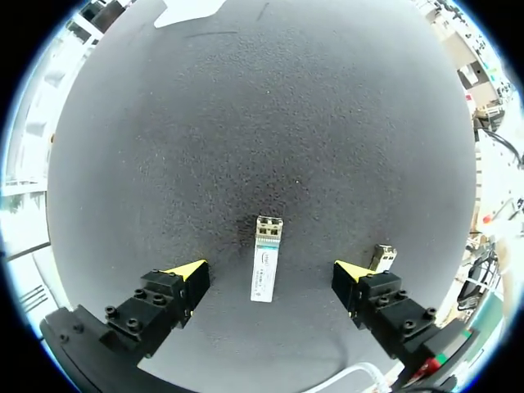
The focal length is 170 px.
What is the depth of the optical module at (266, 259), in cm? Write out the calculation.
True size ≈ 1.3 cm
Opposite edges: (253, 258), (276, 260)
Apparent size = sqrt((276 - 253)^2 + (260 - 258)^2) = 23 px
Depth = focal length * true size / apparent size = 170 * 1.3 / 23 = 9.6 cm
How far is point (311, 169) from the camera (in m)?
0.10
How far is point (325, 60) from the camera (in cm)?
9.5
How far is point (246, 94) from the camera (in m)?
0.10
